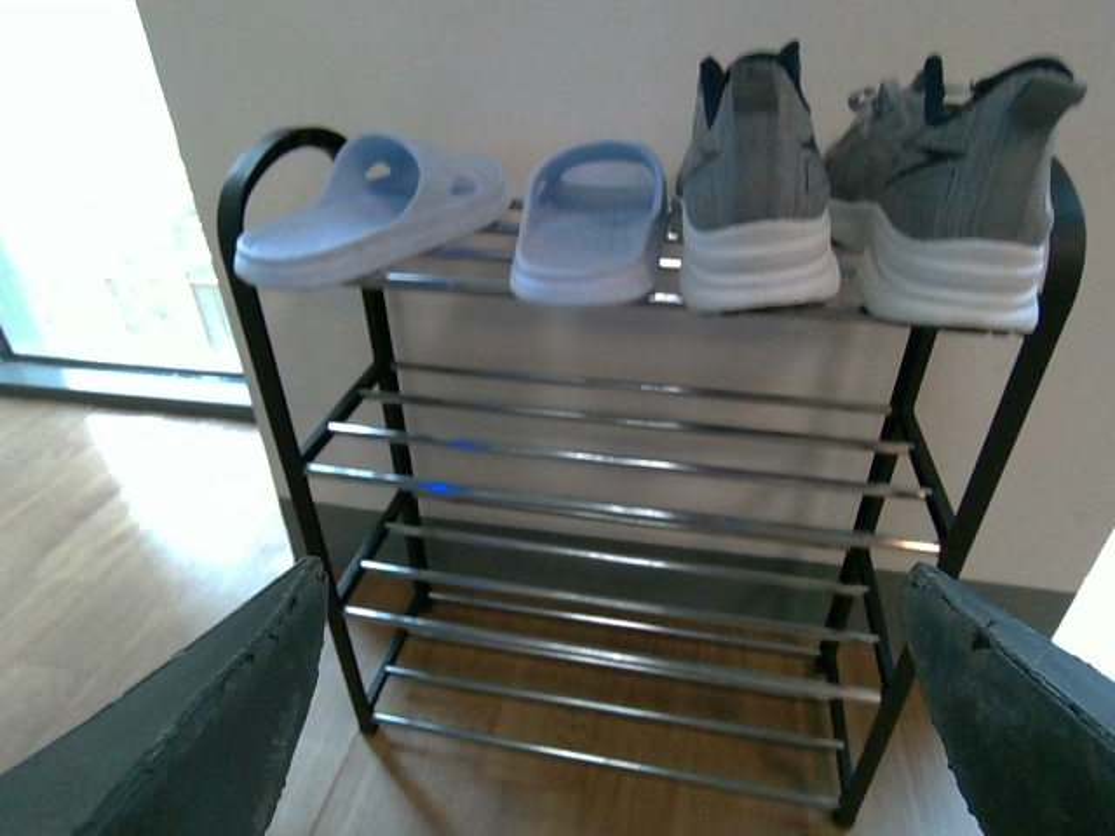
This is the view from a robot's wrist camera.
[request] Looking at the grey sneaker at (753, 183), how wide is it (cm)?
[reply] About 7.5 cm, judging by the image.
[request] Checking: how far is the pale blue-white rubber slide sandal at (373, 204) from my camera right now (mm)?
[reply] About 449 mm.
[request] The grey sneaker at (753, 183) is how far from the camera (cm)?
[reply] 33.2 cm or so.
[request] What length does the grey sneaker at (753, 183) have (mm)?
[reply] I make the grey sneaker at (753, 183) about 118 mm.
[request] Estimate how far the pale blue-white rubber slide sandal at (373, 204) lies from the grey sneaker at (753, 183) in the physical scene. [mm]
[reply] About 245 mm.
